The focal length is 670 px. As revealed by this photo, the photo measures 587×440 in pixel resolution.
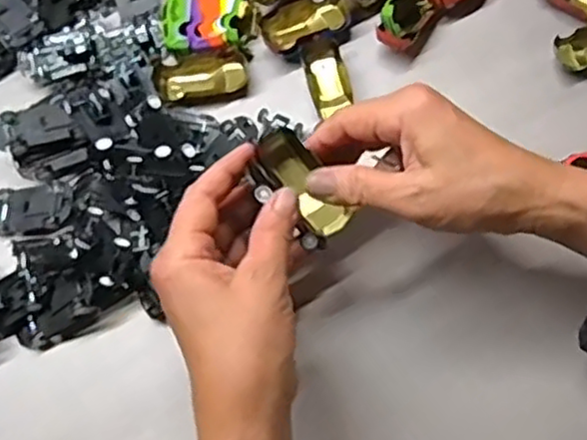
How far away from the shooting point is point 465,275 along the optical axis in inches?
16.80

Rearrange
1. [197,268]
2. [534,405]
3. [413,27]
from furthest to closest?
[413,27]
[534,405]
[197,268]

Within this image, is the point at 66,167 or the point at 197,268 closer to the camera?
the point at 197,268

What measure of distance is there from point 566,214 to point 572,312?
0.115 meters

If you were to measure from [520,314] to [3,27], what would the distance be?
408mm

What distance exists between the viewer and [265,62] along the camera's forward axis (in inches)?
19.44

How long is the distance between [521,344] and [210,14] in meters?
0.310

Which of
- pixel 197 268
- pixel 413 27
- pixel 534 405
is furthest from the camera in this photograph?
pixel 413 27

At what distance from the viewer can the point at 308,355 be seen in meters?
0.423

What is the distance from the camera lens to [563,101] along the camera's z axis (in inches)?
17.49

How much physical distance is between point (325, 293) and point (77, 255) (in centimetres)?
15.3

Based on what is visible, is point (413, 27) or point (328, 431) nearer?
point (328, 431)

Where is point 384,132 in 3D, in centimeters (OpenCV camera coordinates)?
(4.9, -4.6, 34.5)

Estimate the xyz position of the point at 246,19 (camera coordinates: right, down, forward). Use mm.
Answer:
(-32, -151, 505)

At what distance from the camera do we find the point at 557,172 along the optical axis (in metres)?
0.321

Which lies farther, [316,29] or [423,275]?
[316,29]

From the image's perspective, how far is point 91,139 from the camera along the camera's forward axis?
46.5 centimetres

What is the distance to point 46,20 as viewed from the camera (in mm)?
506

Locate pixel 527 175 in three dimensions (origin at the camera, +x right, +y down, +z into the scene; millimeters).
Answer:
(116, -22, 318)

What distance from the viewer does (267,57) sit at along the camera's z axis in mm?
492

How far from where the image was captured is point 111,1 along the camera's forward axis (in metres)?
0.523

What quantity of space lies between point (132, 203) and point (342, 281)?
0.144m

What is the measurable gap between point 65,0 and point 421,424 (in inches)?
15.46
